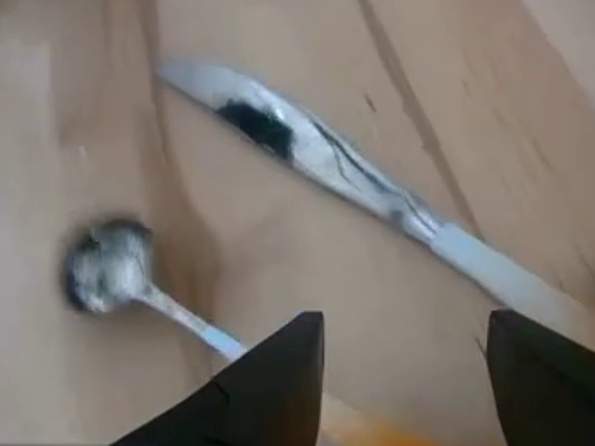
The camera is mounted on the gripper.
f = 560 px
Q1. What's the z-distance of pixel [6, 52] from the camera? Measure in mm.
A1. 257 mm

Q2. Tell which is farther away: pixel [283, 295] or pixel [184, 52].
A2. Pixel [184, 52]

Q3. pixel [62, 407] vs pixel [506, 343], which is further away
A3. Pixel [62, 407]

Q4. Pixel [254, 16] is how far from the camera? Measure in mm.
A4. 213 mm

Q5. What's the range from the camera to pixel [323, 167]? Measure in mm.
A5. 173 mm

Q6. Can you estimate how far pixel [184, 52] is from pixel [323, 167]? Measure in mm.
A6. 83 mm

